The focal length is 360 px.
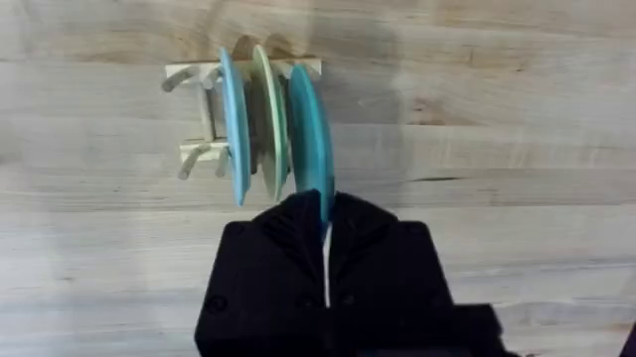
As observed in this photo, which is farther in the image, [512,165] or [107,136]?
[512,165]

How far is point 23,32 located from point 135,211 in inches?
6.66

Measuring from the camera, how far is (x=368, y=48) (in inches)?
12.70

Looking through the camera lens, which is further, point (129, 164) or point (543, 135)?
point (543, 135)

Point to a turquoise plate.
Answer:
[305, 134]

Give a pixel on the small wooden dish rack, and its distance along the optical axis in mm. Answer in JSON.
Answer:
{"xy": [209, 121], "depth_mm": 317}

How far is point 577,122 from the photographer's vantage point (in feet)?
1.251

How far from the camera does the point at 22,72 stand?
29.1 centimetres

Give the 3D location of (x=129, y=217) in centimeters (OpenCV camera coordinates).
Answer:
(-18.5, 4.3, 34.8)

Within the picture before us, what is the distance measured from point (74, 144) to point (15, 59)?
0.248ft

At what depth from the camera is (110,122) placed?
1.031 feet

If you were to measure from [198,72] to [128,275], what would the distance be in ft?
0.734

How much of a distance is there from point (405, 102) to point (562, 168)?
0.203 metres

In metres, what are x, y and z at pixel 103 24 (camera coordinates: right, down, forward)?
(-0.173, -0.118, 0.287)

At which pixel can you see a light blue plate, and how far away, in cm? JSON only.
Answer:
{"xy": [231, 125], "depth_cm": 22.6}

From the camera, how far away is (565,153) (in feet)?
1.290

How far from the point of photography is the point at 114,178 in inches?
13.11

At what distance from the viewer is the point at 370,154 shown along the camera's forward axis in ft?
1.183

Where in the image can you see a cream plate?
(265, 125)

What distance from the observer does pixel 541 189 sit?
406mm

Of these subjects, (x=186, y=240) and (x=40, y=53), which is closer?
(x=40, y=53)
